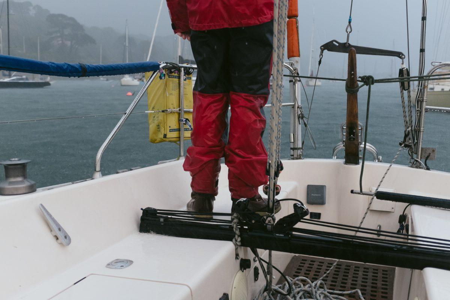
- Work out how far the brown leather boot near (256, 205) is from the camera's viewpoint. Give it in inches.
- It's roughly 117.9in from the lens.
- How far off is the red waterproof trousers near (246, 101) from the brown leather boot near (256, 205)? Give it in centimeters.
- They're about 48.9cm apart.
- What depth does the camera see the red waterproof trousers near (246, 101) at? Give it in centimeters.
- 286.8cm or so.
